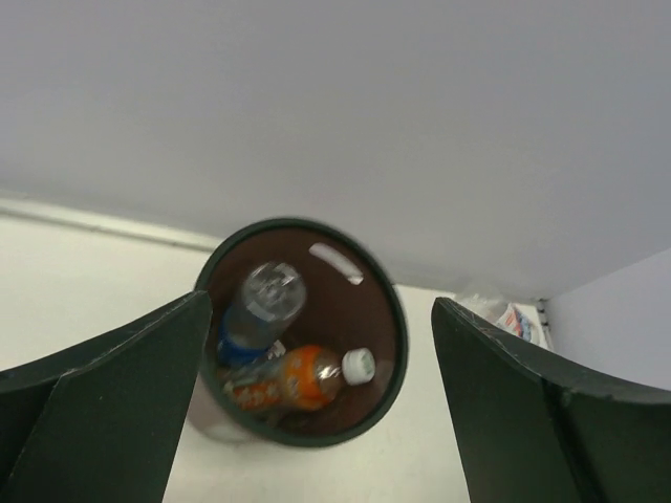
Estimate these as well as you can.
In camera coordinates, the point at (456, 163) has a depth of 0.491 meters.
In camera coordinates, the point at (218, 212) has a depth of 0.564 meters.
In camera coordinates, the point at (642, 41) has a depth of 0.355 meters.
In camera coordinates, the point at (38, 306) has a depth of 0.475 meters.
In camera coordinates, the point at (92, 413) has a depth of 0.078 meters.
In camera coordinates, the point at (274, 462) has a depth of 0.512 meters.
